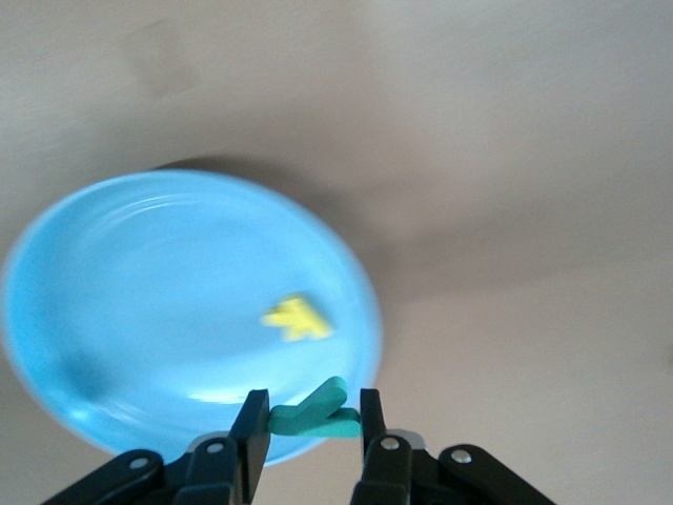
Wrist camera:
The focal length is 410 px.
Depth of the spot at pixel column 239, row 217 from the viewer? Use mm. About 210 mm from the camera.
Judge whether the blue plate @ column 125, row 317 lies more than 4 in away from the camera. Yes
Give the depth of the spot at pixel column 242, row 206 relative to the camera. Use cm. Maybe 20.5 cm.
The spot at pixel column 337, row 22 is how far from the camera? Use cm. Maybe 18.4 cm.
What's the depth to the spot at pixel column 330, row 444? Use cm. Roughly 29.1 cm.
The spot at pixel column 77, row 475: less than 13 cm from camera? No
